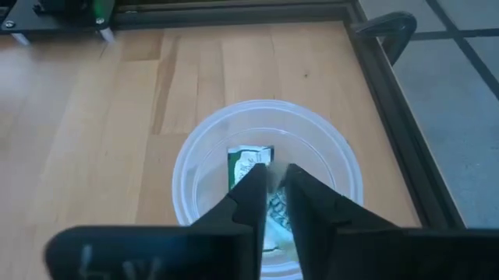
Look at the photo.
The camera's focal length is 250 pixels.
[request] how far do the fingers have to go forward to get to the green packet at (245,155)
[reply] Around 85 mm
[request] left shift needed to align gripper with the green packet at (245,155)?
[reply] Yes
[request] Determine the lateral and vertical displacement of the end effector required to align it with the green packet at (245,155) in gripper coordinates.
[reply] Left 14 mm; down 26 mm
